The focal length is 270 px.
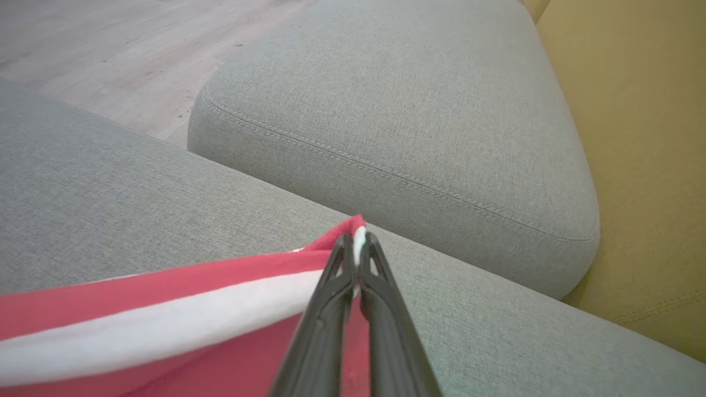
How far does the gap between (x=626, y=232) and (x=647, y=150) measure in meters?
0.12

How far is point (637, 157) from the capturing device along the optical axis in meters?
0.37

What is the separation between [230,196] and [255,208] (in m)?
0.02

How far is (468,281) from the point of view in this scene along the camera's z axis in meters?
0.20

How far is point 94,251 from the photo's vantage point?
0.15m

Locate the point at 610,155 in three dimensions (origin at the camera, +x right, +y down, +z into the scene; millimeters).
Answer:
(401, -103, 412)

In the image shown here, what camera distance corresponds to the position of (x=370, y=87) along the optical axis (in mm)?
351

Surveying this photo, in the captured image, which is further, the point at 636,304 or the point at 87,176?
the point at 636,304

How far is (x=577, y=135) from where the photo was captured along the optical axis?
0.40 meters

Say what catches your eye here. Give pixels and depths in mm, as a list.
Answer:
- yellow backrest [651, 138]: 355 mm

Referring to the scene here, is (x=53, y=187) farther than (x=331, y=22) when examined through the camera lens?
No

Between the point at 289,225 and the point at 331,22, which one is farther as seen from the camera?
the point at 331,22

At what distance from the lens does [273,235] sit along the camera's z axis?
184mm

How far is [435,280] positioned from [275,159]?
0.752 feet

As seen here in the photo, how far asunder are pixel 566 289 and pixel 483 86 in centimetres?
30.3

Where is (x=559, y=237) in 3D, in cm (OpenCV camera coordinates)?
(23.0, 1.9, 30.0)

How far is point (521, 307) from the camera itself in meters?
0.19

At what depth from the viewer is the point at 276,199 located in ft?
0.69
